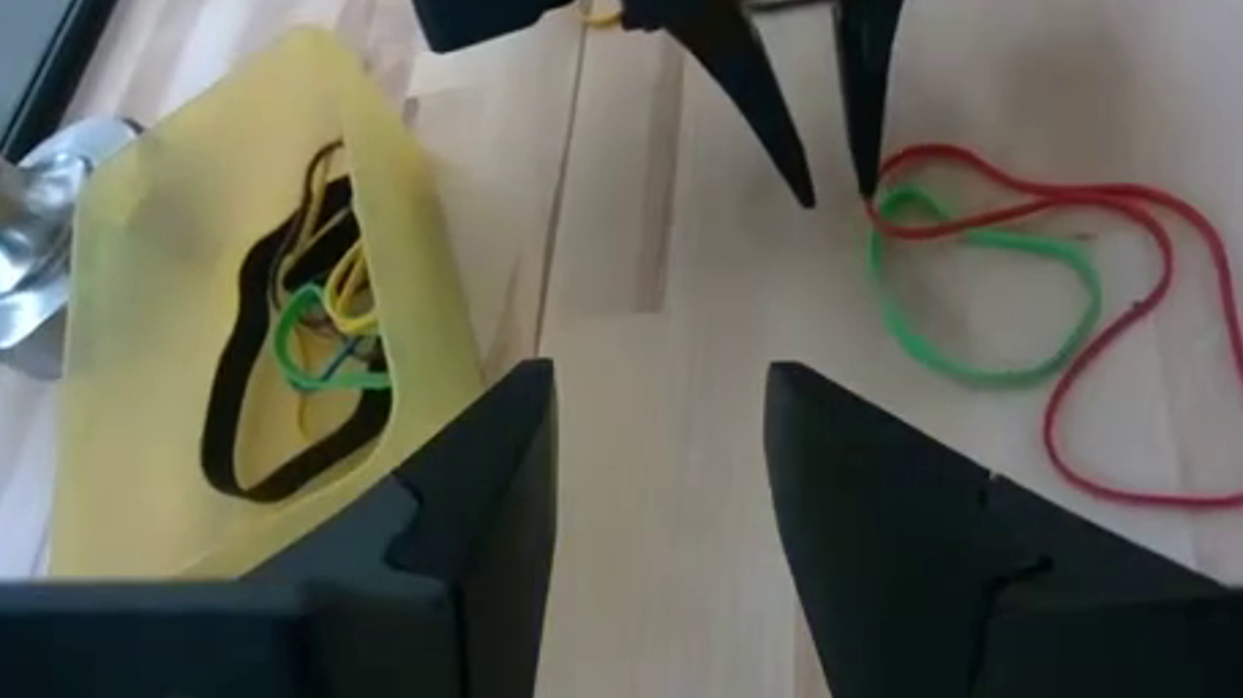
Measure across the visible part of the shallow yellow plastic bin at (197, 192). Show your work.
Actual size ≈ 14.9 cm
Edge pixels: (61, 449), (431, 188)
Apparent size = sqrt((431 - 61)^2 + (449 - 188)^2) = 453 px
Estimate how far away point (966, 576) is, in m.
0.061
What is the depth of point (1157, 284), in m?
0.217
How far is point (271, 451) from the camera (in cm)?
32.0
